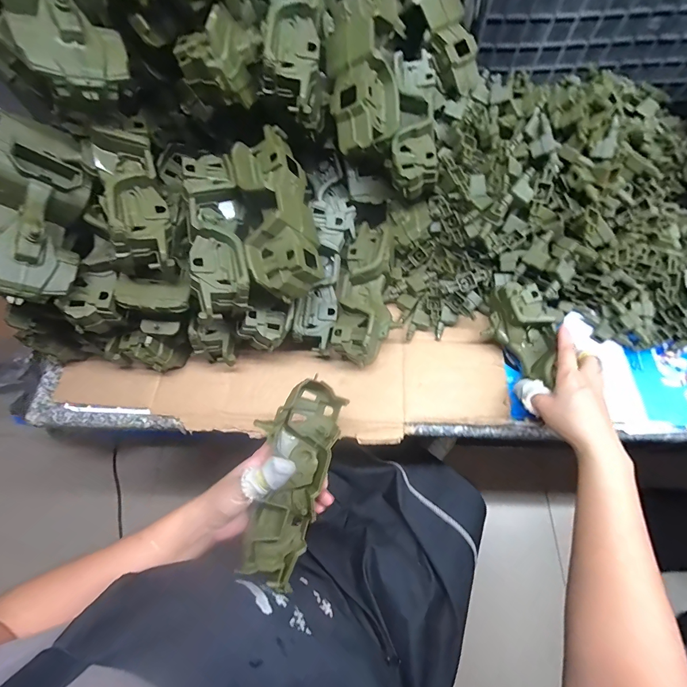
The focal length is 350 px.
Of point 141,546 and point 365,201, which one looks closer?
point 141,546

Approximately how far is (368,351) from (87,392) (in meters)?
0.38

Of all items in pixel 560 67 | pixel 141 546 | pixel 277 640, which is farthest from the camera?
pixel 560 67

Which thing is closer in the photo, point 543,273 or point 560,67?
point 543,273

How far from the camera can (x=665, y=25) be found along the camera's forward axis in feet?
1.56

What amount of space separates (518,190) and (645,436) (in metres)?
0.33

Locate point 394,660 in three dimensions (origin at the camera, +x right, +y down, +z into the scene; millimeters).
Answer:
(60, 376, 414)

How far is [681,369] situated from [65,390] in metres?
0.81

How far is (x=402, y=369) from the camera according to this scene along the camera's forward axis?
1.514 ft

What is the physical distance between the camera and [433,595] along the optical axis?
45.3cm

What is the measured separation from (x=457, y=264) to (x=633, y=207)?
217 millimetres

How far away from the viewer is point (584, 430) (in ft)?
1.09

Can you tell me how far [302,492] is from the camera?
13.72 inches

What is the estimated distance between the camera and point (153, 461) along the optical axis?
1186 mm

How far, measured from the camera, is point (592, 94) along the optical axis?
414 mm

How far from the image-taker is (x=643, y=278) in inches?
17.56

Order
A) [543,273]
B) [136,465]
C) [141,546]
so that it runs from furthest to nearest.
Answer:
[136,465] → [543,273] → [141,546]

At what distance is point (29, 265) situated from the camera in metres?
0.32

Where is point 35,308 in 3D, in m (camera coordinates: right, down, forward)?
(-0.336, -0.038, 0.383)

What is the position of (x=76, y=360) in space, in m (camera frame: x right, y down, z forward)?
(-0.365, 0.023, 0.478)

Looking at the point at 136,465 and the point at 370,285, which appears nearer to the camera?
the point at 370,285

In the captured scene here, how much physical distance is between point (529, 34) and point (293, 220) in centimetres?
45.2

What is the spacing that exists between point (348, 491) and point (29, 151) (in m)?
0.57
